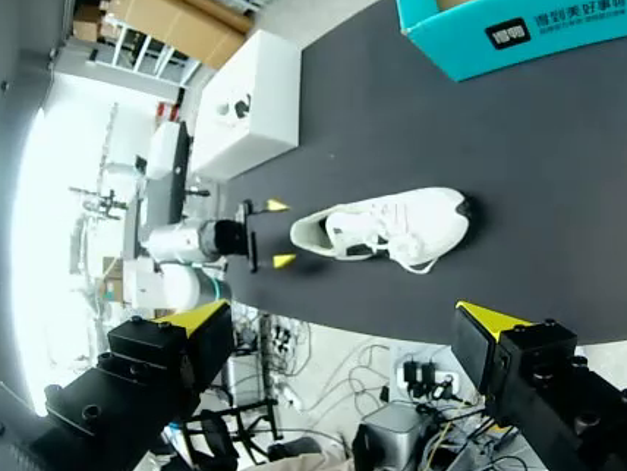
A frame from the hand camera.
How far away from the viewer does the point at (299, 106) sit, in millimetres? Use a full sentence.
The camera is separated from the point at (299, 106) by 734mm.
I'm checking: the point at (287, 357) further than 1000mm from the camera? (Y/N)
Y
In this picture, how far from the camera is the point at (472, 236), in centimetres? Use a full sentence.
The depth of the point at (472, 236) is 40cm.
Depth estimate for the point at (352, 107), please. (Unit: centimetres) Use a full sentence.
Relative to the camera, the point at (352, 107) sits at a depth of 59cm.
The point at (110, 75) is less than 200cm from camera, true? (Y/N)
N
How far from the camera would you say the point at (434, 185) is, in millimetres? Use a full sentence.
Along the camera's viewing axis, the point at (434, 185) is 452mm out.
